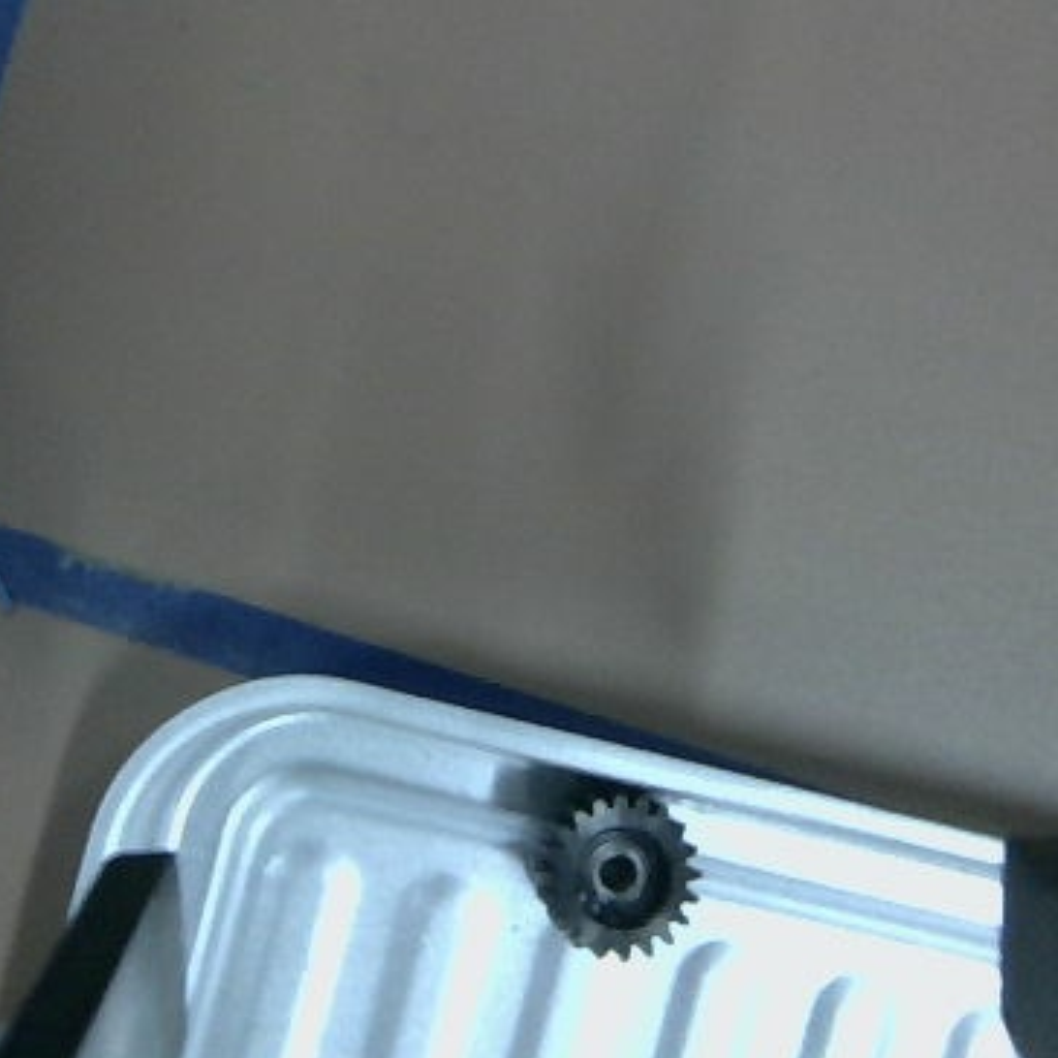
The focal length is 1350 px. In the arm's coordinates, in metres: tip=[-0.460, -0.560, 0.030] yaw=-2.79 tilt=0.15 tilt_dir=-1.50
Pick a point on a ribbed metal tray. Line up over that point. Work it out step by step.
Ribbed metal tray: pixel (364, 940)
Going straight down, the gripper lands at: (560, 810)
Offset right in the picture: about -0.028 m
Offset up in the picture: about -0.019 m
Picture right, in the arm's axes = (cos(yaw), sin(yaw)) = (cos(-2.79), sin(-2.79)) = (-0.939, -0.344)
Picture up, in the arm's axes = (-sin(yaw), cos(yaw)) = (0.344, -0.939)
Move = offset right * picture right + offset up * picture up = -0.028 * (-0.939, -0.344) + (-0.019) * (0.344, -0.939) = (0.020, 0.027) m
New position = tip + move = (-0.460, -0.560) + (0.020, 0.027) = (-0.440, -0.533) m
Distance to move = sqrt(0.020^2 + 0.027^2) = 0.034 m
Lined up to begin with (within 0.02 m)? 0.034 >= 0.02, so no
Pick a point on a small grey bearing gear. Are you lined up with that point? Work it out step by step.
Small grey bearing gear: pixel (614, 870)
Going straight down, the gripper lands at: (560, 810)
Offset right in the picture: about 0.007 m
Offset up in the picture: about -0.009 m
Picture right, in the arm's axes = (cos(yaw), sin(yaw)) = (cos(-2.79), sin(-2.79)) = (-0.939, -0.344)
Picture up, in the arm's axes = (-sin(yaw), cos(yaw)) = (0.344, -0.939)
Move = offset right * picture right + offset up * picture up = 0.007 * (-0.939, -0.344) + (-0.009) * (0.344, -0.939) = (-0.010, 0.006) m
New position = tip + move = (-0.460, -0.560) + (-0.010, 0.006) = (-0.470, -0.554) m
Distance to move = sqrt((-0.010)^2 + 0.006^2) = 0.012 m
Lined up (within 0.02 m)? 0.012 < 0.02, so yes
